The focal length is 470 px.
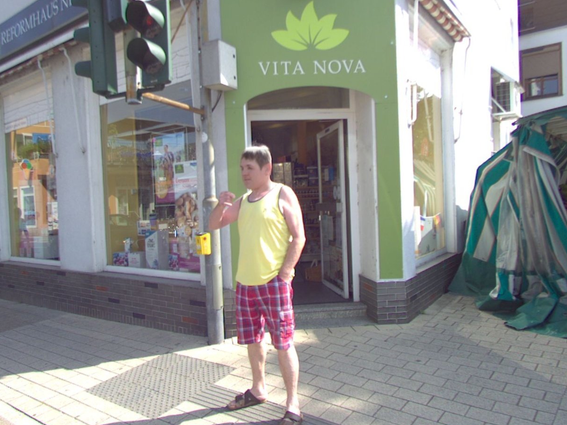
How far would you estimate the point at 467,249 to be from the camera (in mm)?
7065

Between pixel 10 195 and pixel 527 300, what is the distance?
787 cm

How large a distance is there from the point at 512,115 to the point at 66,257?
8.62 metres

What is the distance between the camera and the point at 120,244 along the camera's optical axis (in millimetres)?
6289

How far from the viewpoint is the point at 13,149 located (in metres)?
7.87

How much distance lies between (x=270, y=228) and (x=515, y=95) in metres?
8.44

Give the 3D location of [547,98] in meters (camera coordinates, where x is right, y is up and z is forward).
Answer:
(8.60, 3.63, 16.25)

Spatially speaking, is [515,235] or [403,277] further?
[515,235]

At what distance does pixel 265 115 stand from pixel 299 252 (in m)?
2.52

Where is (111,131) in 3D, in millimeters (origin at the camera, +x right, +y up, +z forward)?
(-2350, 1077, 6195)

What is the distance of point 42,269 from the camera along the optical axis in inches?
278

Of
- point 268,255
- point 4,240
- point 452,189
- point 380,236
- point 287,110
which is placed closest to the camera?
point 268,255

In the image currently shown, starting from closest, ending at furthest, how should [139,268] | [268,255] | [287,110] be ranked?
1. [268,255]
2. [287,110]
3. [139,268]

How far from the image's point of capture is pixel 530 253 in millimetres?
5190

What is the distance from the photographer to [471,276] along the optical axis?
20.5 ft

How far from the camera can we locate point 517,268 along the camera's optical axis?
5.63 metres

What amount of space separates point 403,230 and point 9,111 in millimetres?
6689

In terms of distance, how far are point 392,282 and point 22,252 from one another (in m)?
6.29

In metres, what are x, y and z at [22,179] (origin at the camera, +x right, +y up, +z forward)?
(-4.54, 0.56, 7.77)

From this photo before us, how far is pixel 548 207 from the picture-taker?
197 inches

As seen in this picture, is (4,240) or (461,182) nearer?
(461,182)

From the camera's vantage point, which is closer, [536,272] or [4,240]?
[536,272]

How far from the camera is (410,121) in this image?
5.08 m
